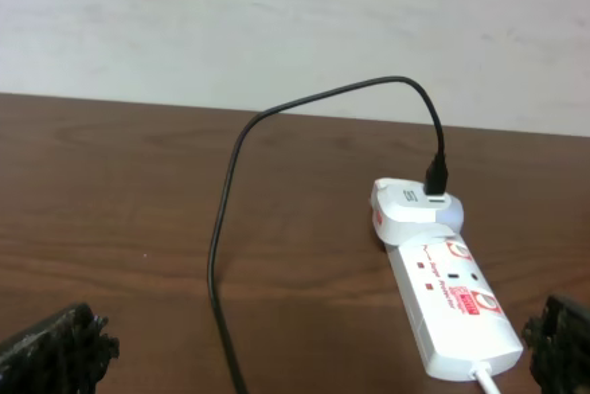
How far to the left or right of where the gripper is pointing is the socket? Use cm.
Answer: right by 10.0 cm
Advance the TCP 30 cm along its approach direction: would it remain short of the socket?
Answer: nope
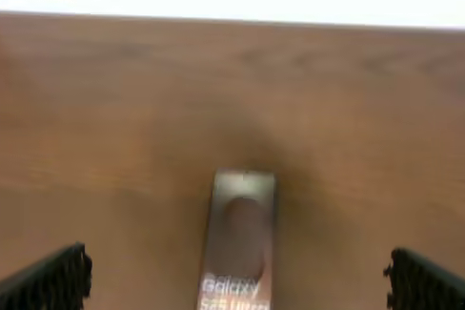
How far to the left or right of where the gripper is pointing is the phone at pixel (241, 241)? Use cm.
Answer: left by 0.4 cm
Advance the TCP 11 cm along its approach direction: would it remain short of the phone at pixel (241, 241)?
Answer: yep
